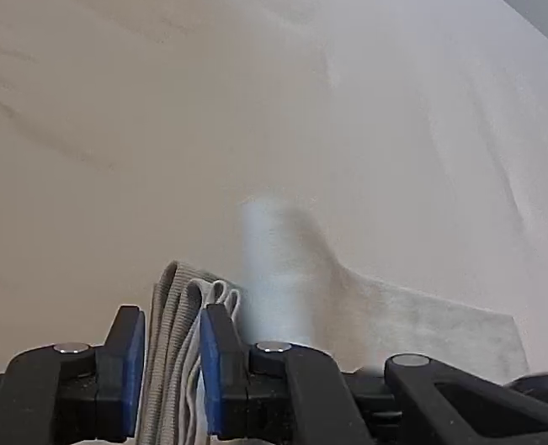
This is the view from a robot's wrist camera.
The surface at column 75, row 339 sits 222 millimetres from the camera.
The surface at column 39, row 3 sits 332 millimetres from the camera.
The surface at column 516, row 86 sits 839 millimetres from the camera.
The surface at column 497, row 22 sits 1063 millimetres from the camera.
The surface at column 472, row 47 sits 820 millimetres from the camera.
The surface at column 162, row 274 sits 266 millimetres from the camera.
